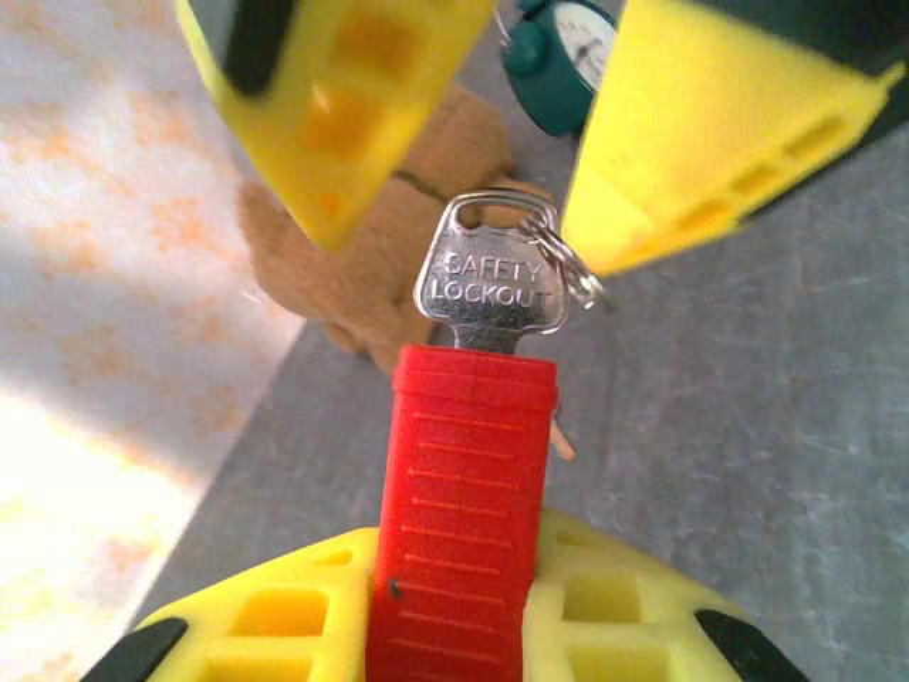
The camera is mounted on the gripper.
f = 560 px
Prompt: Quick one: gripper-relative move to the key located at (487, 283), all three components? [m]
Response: Right by 0.005 m, up by 0.043 m and forward by 0.011 m

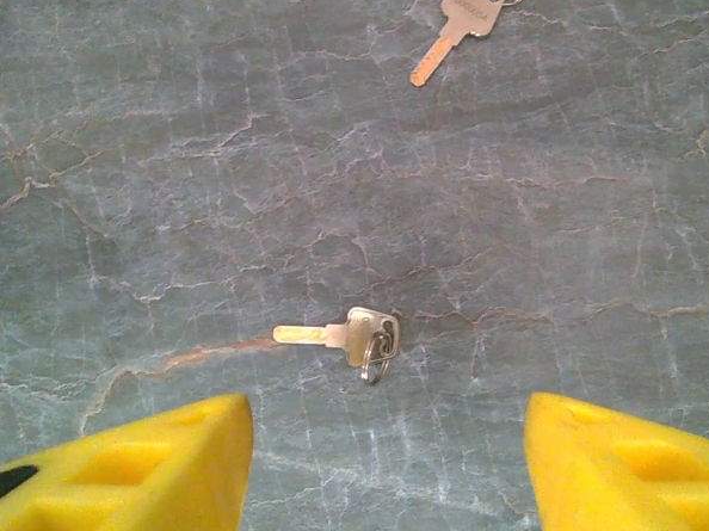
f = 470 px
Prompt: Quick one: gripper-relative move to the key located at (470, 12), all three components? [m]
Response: Right by 0.035 m, up by 0.073 m and forward by 0.146 m

